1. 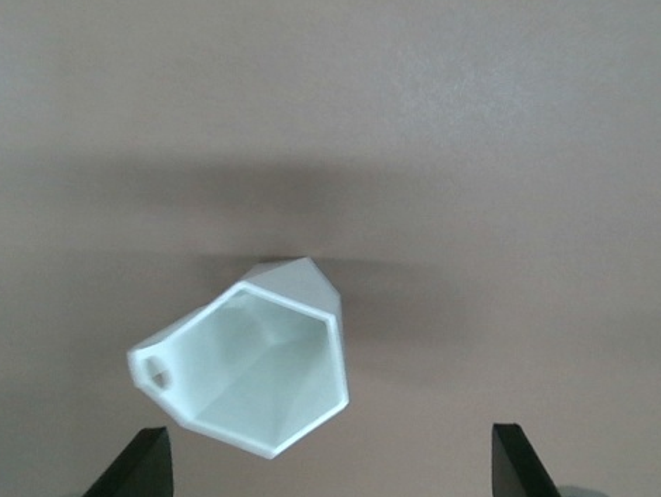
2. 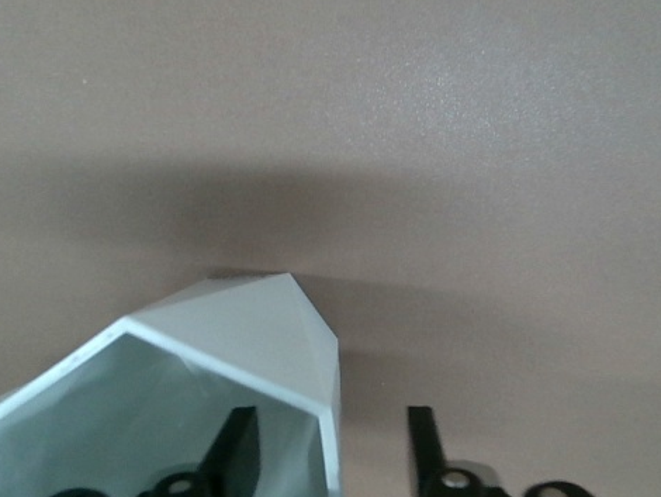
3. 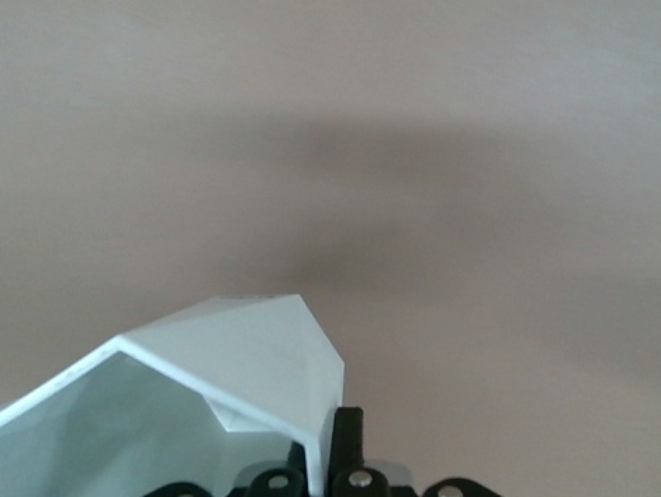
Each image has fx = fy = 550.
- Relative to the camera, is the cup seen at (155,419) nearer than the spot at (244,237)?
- Yes.
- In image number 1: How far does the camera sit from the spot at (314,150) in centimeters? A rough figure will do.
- About 33 centimetres.
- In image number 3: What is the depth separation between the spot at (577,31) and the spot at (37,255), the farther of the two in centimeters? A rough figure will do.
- About 17 centimetres.
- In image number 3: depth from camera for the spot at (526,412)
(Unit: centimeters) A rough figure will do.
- About 36 centimetres.
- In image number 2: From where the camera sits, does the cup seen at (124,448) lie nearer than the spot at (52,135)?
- Yes.
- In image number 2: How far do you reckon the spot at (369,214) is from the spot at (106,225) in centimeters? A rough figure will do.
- About 10 centimetres.
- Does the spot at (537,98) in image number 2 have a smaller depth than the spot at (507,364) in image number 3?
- Yes.
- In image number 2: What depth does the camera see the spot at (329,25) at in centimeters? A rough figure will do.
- About 19 centimetres.
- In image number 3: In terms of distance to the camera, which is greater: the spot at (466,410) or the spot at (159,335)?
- The spot at (466,410).
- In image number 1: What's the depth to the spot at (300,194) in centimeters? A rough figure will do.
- About 34 centimetres.
